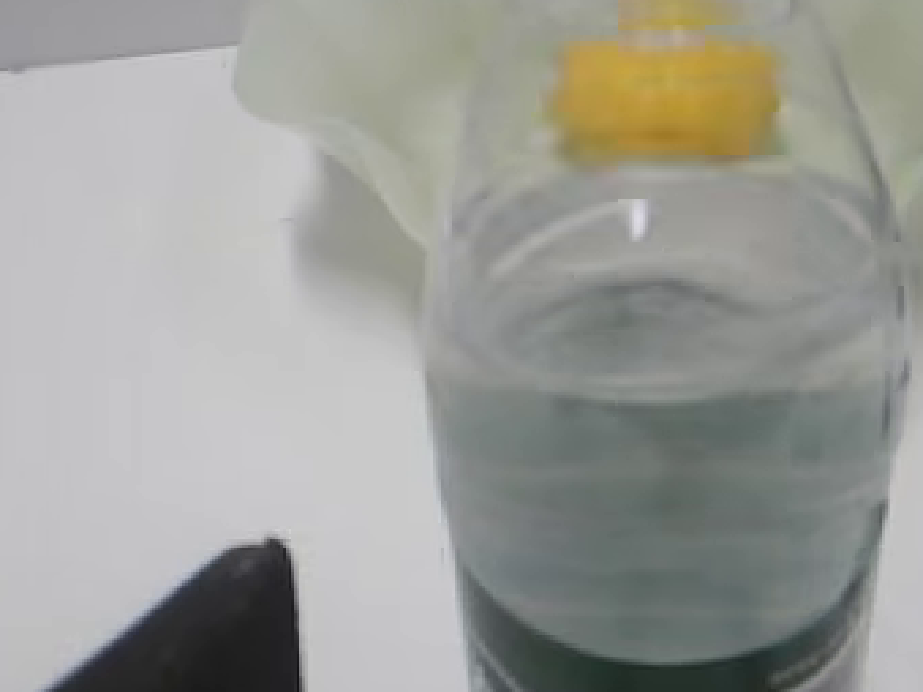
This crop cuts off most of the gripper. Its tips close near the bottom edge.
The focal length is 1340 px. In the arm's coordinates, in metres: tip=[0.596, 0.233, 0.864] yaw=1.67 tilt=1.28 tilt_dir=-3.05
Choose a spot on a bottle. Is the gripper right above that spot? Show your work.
Bottle: pixel (660, 494)
Spot straight below the gripper: below the image
Offset right in the image ≈ 0.001 m
Offset up in the image ≈ 0.025 m
Image right, in the arm's axes = (cos(yaw), sin(yaw)) = (cos(1.67), sin(1.67)) = (-0.099, 0.995)
Image up, in the arm's axes = (-sin(yaw), cos(yaw)) = (-0.995, -0.099)
Move = offset right * image right + offset up * image up = 0.001 * (-0.099, 0.995) + 0.025 * (-0.995, -0.099) = (-0.025, -0.001) m
Target = tip + move = (0.596, 0.233) + (-0.025, -0.001) = (0.571, 0.232) m
Distance to move = sqrt((-0.025)^2 + (-0.001)^2) = 0.025 m
Lined up (within 0.02 m)? 0.025 >= 0.02, so no
